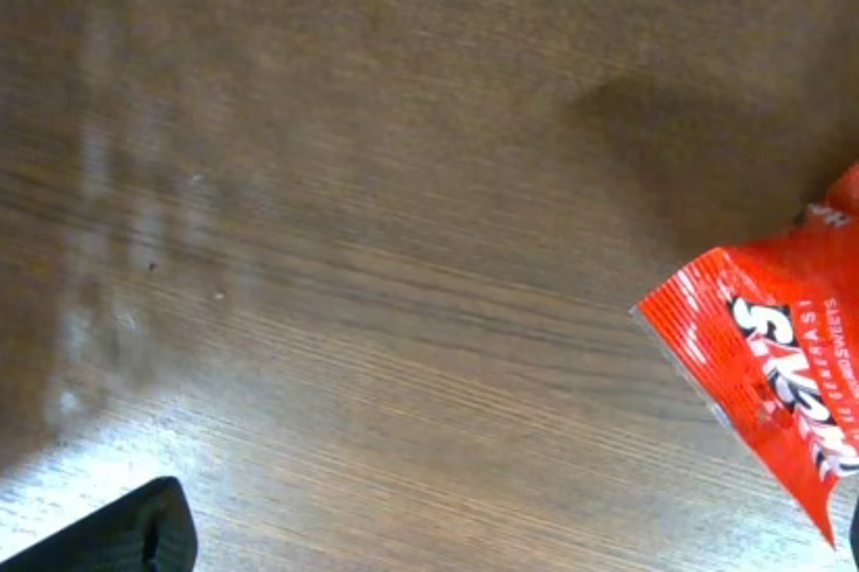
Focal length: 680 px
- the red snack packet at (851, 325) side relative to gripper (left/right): right
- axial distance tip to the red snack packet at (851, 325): 8.6 cm
